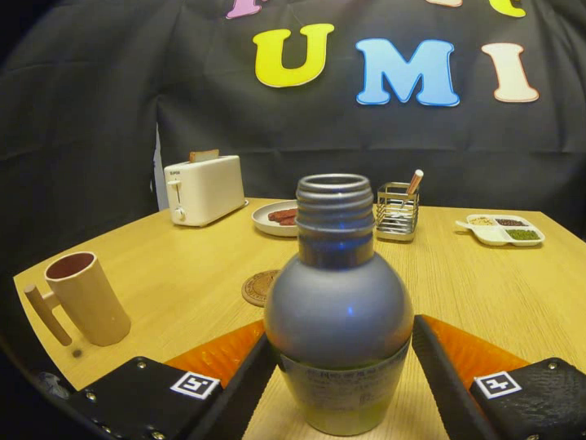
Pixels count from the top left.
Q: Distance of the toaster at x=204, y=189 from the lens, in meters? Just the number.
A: 0.633
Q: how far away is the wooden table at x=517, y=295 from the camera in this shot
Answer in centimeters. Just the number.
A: 22.5
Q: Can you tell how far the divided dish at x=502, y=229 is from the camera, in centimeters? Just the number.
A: 37.9
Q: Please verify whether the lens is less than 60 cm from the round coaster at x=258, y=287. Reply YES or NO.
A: YES
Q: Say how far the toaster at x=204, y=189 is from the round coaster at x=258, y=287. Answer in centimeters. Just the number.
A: 38.7
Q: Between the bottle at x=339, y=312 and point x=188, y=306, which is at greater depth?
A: point x=188, y=306
